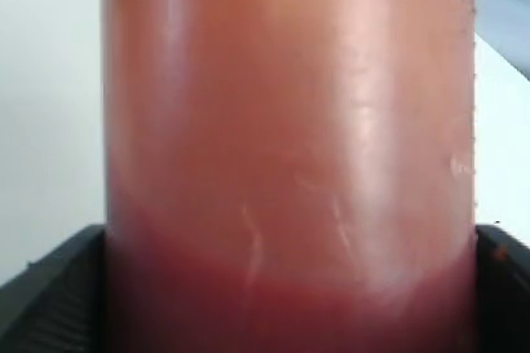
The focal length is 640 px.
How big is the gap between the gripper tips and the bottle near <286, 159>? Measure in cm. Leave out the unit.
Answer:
4.4
